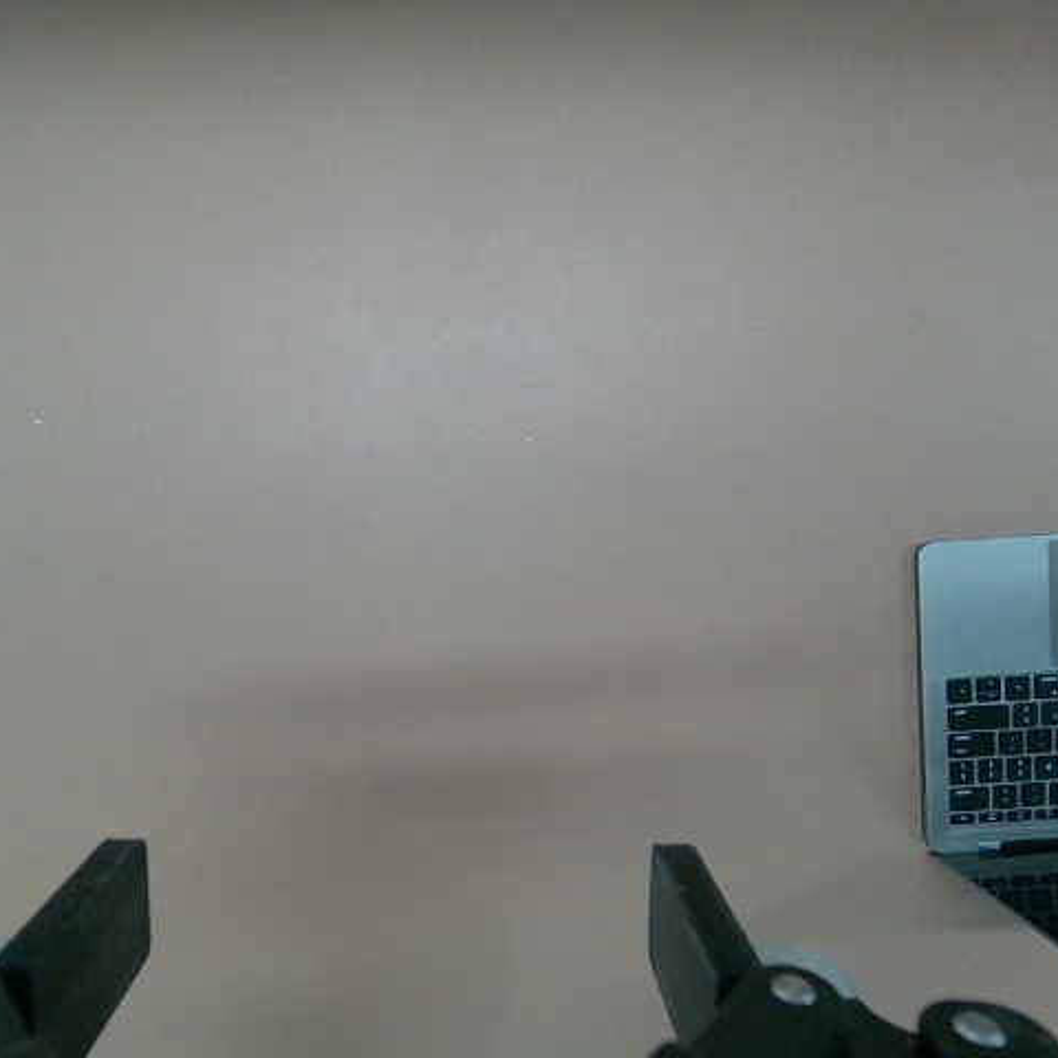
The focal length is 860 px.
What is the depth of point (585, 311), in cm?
55.4
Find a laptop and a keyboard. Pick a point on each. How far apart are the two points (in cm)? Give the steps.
Laptop: pixel (1034, 622), depth ~ 55.7 cm
Keyboard: pixel (1050, 748), depth ~ 56.1 cm
Difference in the image plane ~ 8.5 cm
Depth difference = 56.1 - 55.7 = 0.4 cm
Total distance = sqrt(difference in the image plane**2 + depth difference**2) = sqrt(8.5**2 + 0.4**2) = 8.5 cm
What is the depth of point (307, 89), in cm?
54.8
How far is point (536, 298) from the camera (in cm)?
55.4
